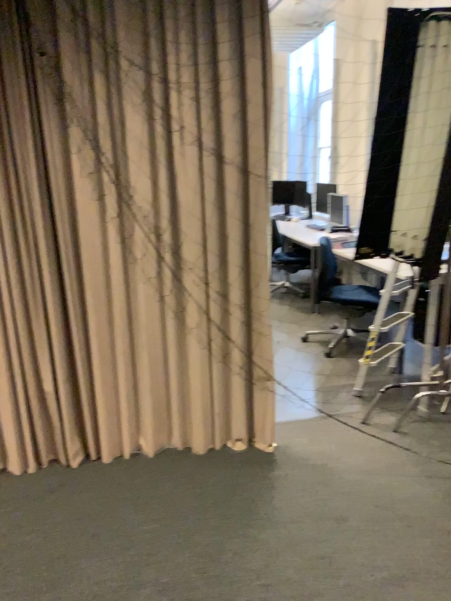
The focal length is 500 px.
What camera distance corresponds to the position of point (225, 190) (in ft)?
8.18

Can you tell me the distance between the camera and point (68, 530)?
7.13 feet

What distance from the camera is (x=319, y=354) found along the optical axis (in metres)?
4.02

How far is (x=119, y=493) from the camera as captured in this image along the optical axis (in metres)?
2.41

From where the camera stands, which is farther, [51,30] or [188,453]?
[188,453]

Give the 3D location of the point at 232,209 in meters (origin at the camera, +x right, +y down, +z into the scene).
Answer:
(0.04, -0.43, 2.52)

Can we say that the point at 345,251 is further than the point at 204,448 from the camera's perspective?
Yes

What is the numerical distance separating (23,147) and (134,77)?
1.95 ft

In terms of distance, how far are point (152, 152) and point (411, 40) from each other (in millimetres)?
1401

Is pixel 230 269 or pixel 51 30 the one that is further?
pixel 230 269

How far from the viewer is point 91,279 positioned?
248 centimetres

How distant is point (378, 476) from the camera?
2.47 meters

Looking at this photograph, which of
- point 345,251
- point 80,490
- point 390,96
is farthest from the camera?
point 345,251

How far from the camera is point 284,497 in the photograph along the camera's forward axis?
7.67ft

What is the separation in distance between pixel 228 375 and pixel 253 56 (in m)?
1.60

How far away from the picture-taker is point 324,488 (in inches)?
94.3

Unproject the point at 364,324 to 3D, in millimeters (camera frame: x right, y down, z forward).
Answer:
(1184, 255, 4242)

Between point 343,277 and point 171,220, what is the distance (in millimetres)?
2330

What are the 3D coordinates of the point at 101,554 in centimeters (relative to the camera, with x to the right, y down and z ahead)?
(-50, 106, 204)

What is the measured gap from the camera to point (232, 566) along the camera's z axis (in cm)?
195

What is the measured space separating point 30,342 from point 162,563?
1.23m

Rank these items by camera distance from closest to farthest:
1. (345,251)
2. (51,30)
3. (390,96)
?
1. (51,30)
2. (390,96)
3. (345,251)

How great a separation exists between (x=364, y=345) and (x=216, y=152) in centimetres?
228
